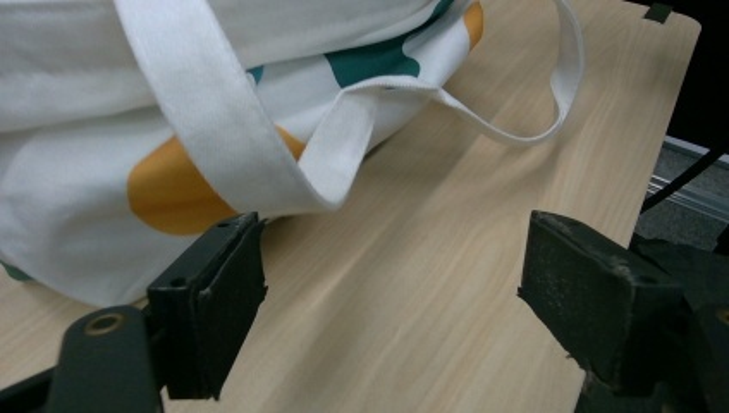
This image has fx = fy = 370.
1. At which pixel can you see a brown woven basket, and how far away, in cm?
no brown woven basket visible
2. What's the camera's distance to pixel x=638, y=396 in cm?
roughly 6.8 cm
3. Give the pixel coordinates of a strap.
x=214, y=112
